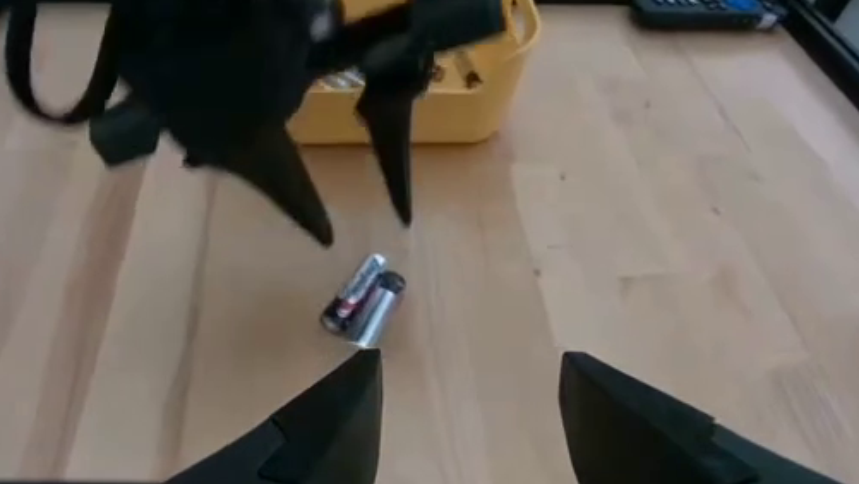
Input: Measure how far the yellow tray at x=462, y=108 sits above or below the gripper's centerline in the wrist view. Use inches. Just the number. Use signs: + is down.
Output: -1.2
Input: Which way should the end effector shift to line up with the batteries, left or right?
Output: left
Input: how far in front of the tool tip is the batteries, along the approach
Use inches. Just the number.
Output: 7.0
